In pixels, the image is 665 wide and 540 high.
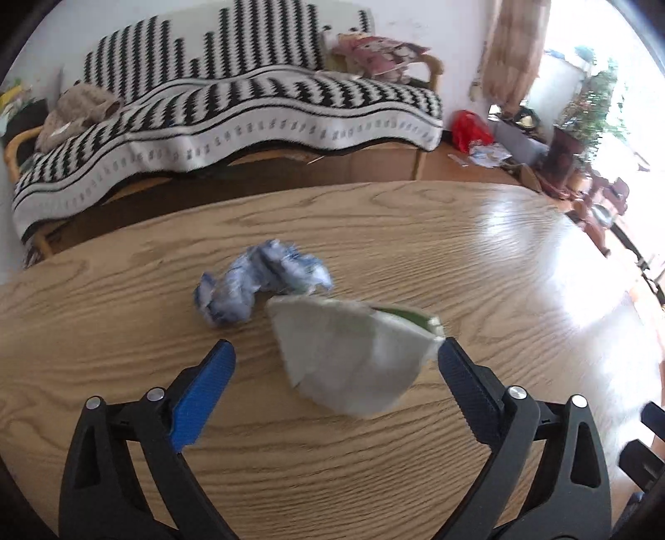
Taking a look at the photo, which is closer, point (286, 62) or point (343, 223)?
point (343, 223)

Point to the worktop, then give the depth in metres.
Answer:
[416,233], 0.234 metres

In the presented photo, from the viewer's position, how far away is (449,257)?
0.712 feet

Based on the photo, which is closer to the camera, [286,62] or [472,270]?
[472,270]

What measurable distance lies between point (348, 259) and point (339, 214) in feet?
0.192

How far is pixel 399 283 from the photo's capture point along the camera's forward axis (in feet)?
0.630

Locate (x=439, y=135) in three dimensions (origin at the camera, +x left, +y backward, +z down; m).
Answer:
(-0.405, -0.821, -0.513)

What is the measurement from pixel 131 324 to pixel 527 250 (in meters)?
0.403

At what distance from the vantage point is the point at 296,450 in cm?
11.0

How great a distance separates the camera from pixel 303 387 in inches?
4.75

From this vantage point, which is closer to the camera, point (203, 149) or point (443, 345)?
point (443, 345)

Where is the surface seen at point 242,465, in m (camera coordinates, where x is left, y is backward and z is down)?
(0.049, -0.100, 0.105)

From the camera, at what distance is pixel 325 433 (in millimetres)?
118

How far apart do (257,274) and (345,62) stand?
44.87 inches

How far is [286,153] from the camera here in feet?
2.260

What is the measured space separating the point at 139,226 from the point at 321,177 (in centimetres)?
106.3

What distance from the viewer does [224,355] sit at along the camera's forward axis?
9.7 cm

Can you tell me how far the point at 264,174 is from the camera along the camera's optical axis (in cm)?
115.6

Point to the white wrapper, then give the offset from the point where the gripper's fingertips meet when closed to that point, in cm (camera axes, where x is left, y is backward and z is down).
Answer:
(353, 357), offset (-0.9, 3.2, 0.1)
